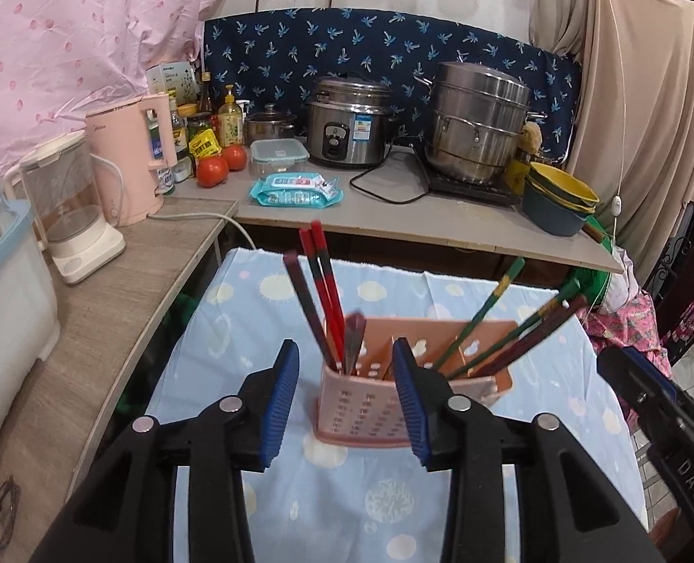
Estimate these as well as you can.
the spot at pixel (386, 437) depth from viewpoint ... 28.5 centimeters
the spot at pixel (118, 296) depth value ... 35.1 centimeters
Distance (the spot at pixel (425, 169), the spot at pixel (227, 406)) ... 84.1 centimeters
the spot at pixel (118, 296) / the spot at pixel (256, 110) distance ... 90.2 centimeters
